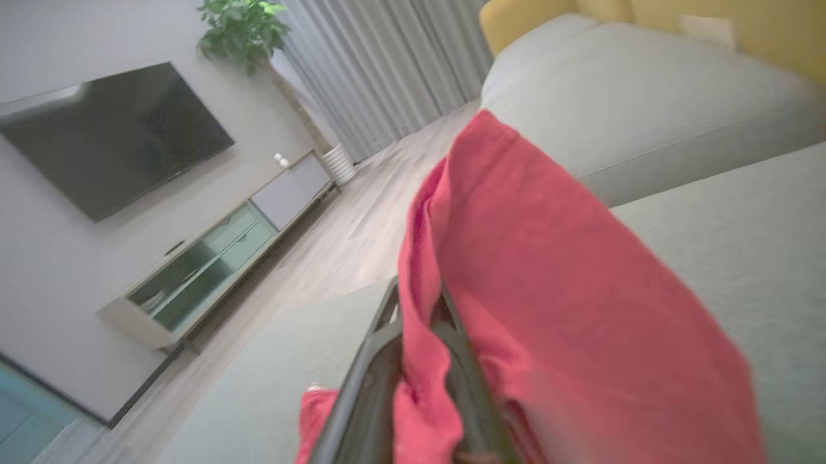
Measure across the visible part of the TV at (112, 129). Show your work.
True size ~ 75.2 cm
Endpoints: (85, 82), (148, 192)
Size in the image = sqrt((148 - 85)**2 + (192 - 82)**2) = 127 px
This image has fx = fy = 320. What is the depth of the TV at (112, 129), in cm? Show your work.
Distance = focal length * true size / size in the image = 320 * 75.2 / 127 = 189.5 cm
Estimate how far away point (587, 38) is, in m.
1.028
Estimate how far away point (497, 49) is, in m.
2.389
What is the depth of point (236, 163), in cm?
267.3
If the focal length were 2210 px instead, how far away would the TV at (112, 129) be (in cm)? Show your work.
Distance = focal length * true size / size in the image = 2210 * 75.2 / 127 = 1308.6 cm
